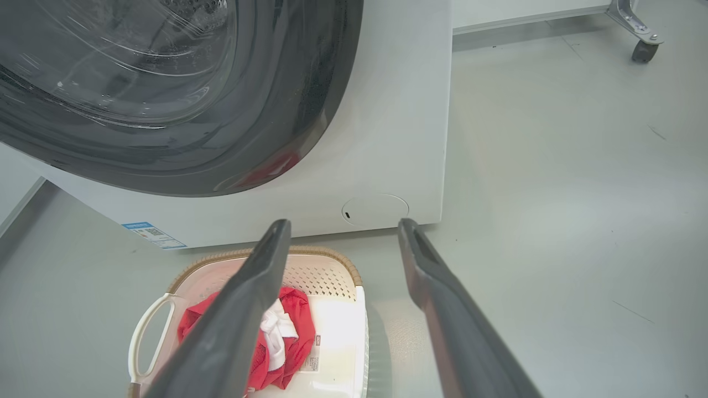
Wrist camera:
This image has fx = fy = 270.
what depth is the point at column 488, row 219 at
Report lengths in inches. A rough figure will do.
Depth: 20in.
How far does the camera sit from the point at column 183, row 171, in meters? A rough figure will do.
Roughly 0.34m.
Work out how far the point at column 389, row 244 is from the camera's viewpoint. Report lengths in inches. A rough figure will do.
Around 21in.
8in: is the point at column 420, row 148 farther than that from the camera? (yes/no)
yes
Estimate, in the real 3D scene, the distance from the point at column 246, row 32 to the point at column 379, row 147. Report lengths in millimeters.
181mm or so.
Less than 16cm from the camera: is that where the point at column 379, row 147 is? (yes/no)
no
